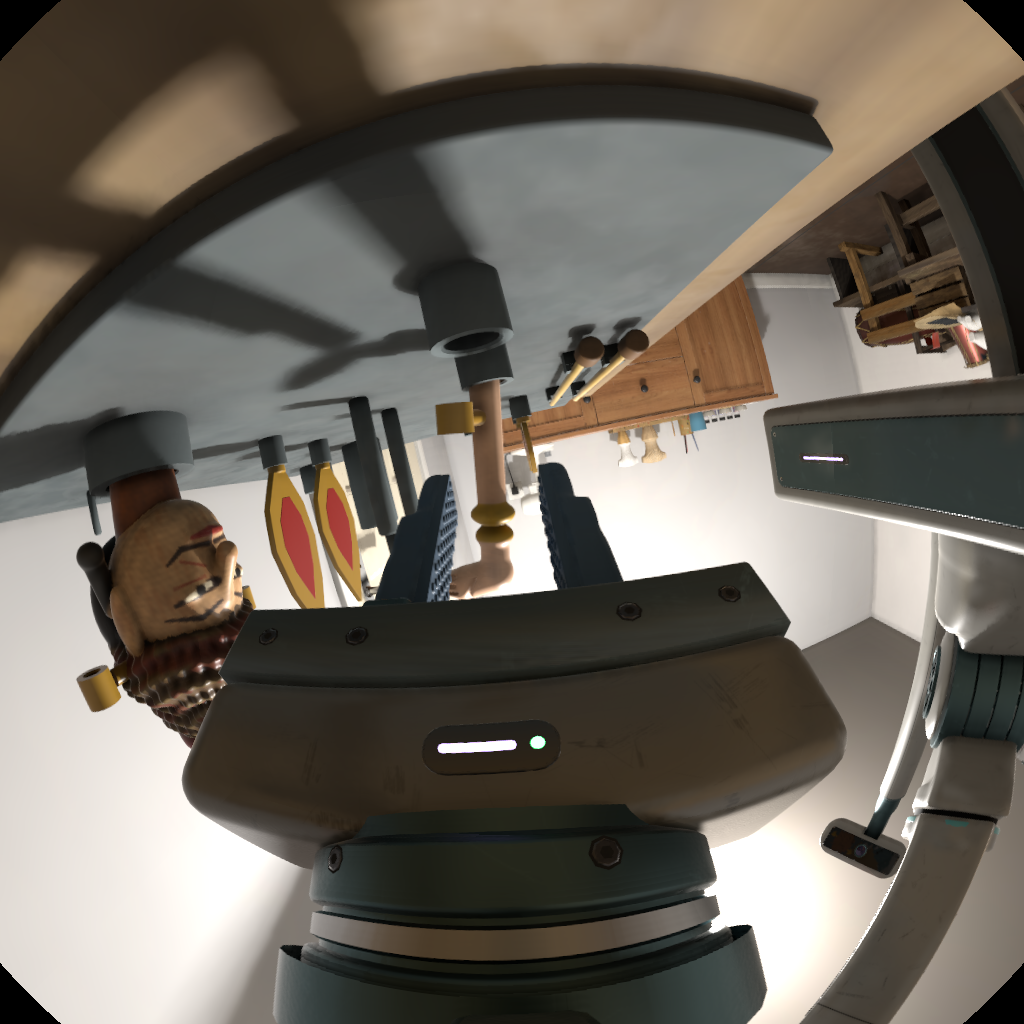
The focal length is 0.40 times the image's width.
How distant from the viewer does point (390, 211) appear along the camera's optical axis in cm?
6.3

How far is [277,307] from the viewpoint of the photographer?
0.282ft

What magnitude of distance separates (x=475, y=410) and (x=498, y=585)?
8.0cm

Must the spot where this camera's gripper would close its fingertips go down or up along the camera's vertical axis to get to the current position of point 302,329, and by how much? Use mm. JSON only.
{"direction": "up", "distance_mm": 47}

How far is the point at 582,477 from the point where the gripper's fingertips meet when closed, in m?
2.006

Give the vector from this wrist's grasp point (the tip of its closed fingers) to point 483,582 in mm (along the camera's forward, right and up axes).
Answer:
(26, -7, -41)

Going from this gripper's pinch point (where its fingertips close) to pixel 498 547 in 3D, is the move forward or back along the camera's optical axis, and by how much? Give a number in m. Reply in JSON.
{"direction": "forward", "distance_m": 0.023}

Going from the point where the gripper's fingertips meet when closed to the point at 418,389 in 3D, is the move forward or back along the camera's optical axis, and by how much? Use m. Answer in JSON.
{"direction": "forward", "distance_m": 0.076}

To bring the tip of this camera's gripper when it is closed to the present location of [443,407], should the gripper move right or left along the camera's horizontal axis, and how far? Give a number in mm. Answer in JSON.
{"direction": "left", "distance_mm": 20}

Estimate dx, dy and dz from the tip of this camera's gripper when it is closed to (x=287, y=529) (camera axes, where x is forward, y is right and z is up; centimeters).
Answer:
(8.1, -14.3, -2.0)

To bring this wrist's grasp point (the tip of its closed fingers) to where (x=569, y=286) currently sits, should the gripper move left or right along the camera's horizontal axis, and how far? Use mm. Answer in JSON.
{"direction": "right", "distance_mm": 26}

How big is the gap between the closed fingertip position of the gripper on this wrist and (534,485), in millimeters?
1772

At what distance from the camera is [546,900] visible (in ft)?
0.087

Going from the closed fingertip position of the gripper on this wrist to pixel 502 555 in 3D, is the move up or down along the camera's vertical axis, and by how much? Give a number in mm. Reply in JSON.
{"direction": "down", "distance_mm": 29}

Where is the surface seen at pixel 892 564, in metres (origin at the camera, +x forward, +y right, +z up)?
(1.958, 2.621, -0.362)

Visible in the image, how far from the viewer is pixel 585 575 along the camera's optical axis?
0.098m

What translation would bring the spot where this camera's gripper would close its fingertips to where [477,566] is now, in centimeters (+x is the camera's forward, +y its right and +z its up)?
(3.1, -1.0, -3.4)

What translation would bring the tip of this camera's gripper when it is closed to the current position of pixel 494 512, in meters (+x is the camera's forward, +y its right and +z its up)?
(0.018, -0.001, -0.009)
